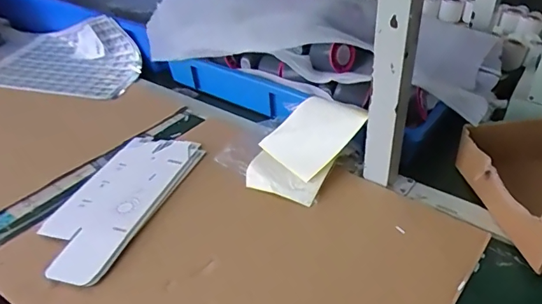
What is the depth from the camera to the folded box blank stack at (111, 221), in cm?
61.9
